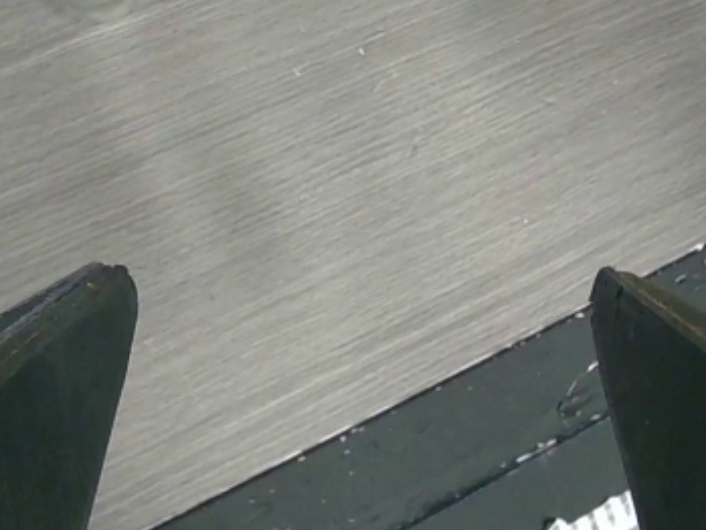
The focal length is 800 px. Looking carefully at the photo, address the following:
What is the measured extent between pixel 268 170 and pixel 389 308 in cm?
9.3

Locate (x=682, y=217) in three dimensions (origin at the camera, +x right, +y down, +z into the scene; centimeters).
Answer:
(18.7, -2.7, 44.4)

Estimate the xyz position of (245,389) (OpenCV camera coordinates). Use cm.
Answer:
(-5.2, 6.0, 39.5)

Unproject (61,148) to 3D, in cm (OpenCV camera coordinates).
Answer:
(-13.2, -5.3, 36.2)

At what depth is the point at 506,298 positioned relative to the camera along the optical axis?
42.3 centimetres

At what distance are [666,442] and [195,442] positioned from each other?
30.8cm

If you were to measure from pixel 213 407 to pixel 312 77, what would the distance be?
0.547ft

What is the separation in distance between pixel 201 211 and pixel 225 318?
0.053m

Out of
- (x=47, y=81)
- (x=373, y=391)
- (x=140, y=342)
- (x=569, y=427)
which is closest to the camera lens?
(x=47, y=81)

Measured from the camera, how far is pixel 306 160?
1.276ft

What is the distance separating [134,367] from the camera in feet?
1.252

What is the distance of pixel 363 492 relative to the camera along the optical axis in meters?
0.415

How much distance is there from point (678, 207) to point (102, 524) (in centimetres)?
34.3

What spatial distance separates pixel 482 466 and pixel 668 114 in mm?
219

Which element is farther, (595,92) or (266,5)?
(595,92)

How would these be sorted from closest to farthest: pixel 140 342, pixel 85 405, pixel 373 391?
pixel 85 405 < pixel 140 342 < pixel 373 391

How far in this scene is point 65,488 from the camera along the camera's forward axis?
0.396 ft

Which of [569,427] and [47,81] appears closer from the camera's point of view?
[47,81]

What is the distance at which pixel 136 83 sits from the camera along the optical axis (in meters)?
0.366

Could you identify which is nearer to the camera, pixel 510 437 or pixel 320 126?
pixel 320 126

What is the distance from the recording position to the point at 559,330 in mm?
433

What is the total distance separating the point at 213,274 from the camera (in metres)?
0.385

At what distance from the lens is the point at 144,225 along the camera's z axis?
1.229ft
